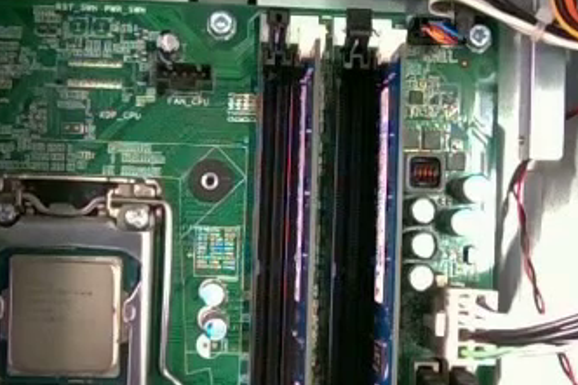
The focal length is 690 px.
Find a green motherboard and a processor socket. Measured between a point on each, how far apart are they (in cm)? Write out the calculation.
Green motherboard: at (56, 61), depth ≈ 19.1 cm
Processor socket: at (58, 324), depth ≈ 18.4 cm
Offset across the image ≈ 7.2 cm
Depth offset = 19.1 − 18.4 = 0.7 cm
Distance = √(offset across the image² + depth offset²) = √(7.2² + 0.7²) = 7.2 cm
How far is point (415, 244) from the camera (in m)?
0.182
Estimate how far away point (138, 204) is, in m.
0.189
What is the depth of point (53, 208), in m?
0.187
